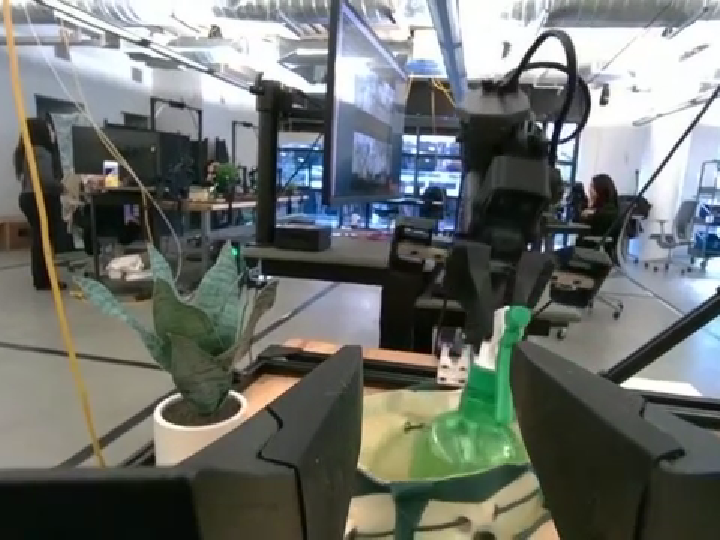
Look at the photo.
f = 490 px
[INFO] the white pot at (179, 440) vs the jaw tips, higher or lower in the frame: lower
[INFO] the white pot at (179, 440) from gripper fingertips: 43.9 centimeters
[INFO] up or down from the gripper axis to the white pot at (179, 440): down
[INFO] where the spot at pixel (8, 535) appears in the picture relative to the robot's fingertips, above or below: below
